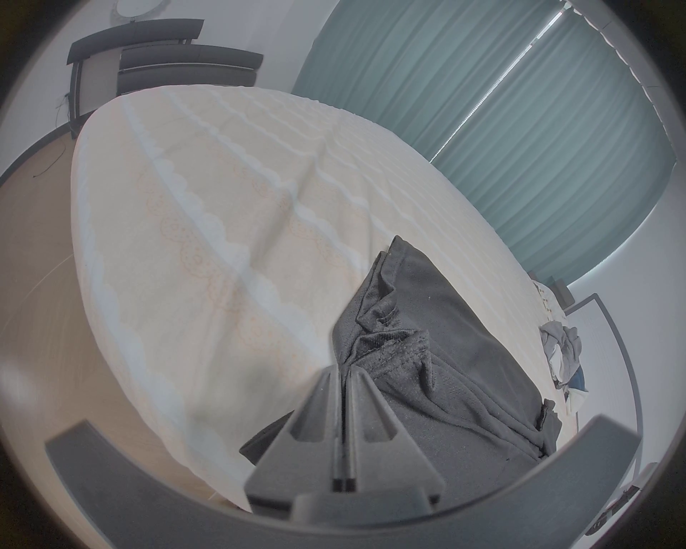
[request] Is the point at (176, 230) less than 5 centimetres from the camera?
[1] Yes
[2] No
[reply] [2]
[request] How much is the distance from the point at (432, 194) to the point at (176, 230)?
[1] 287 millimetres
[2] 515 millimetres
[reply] [2]
